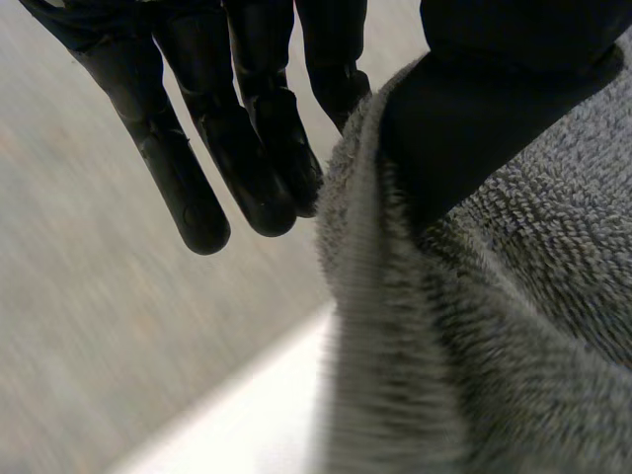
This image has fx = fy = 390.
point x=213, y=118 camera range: 12.7 centimetres
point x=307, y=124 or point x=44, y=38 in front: point x=44, y=38
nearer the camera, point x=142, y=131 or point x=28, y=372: point x=142, y=131
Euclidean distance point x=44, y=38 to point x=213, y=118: 49.1 centimetres
